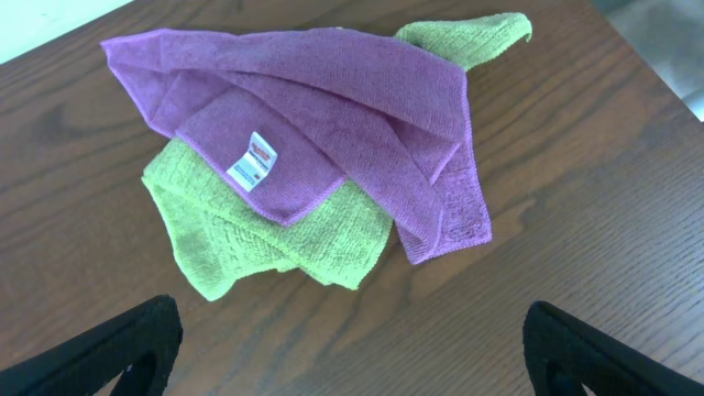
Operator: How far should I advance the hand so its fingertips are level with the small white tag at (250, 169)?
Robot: ~0.141 metres
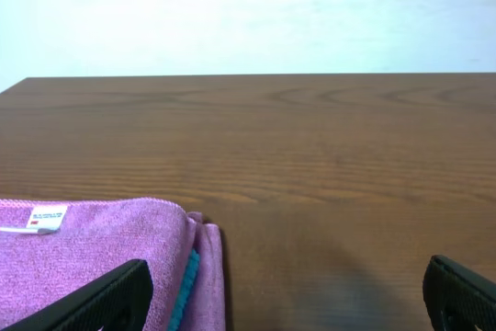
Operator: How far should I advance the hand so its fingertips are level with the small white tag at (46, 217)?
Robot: ~0.093 metres
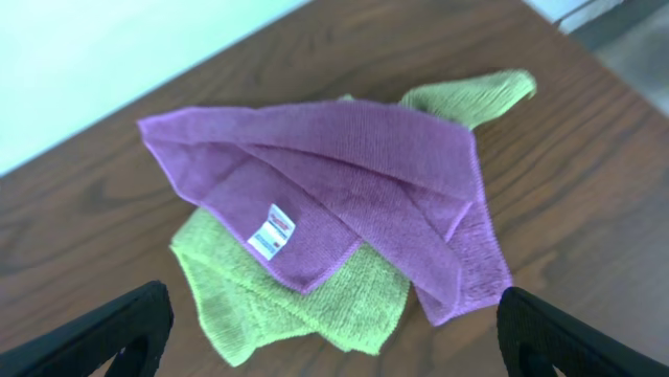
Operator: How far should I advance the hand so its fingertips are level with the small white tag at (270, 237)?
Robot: ~0.121 metres
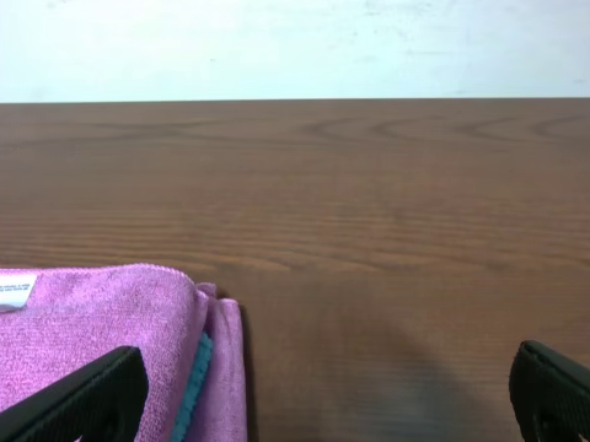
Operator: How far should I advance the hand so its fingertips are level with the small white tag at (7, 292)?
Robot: ~0.092 metres
